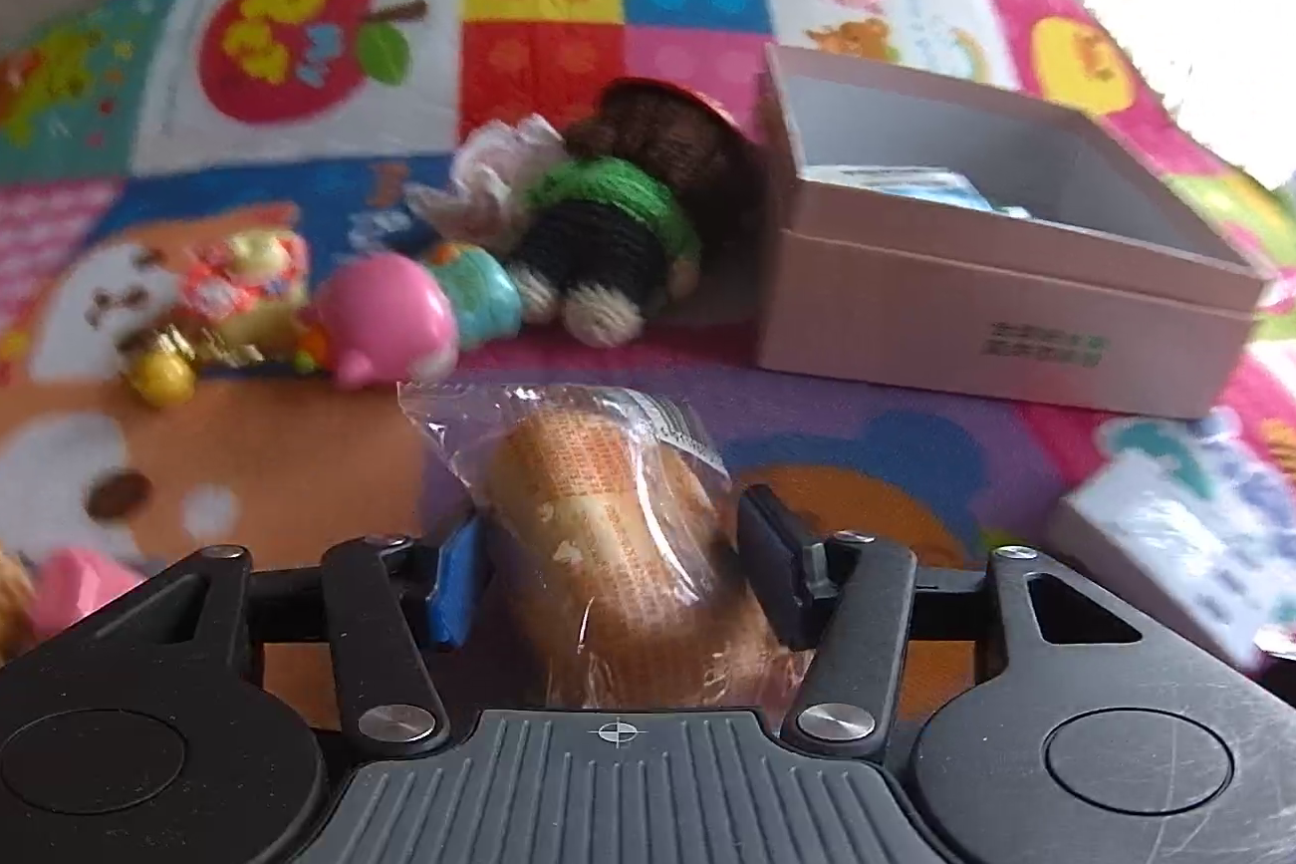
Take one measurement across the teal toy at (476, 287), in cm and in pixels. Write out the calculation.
Physical size: about 3.2 cm
Edge pixels: (459, 246), (498, 338)
Size in the image = sqrt((498 - 459)^2 + (338 - 246)^2) = 100 px
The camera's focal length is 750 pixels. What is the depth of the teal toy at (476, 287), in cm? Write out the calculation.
Depth = focal length * physical size / size in the image = 750 * 3.2 / 100 = 24.0 cm
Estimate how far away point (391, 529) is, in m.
0.182
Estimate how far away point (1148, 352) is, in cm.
22.2
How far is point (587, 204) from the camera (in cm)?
25.9
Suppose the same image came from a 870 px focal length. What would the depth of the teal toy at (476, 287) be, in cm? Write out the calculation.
Depth = focal length * physical size / size in the image = 870 * 3.2 / 100 = 27.8 cm
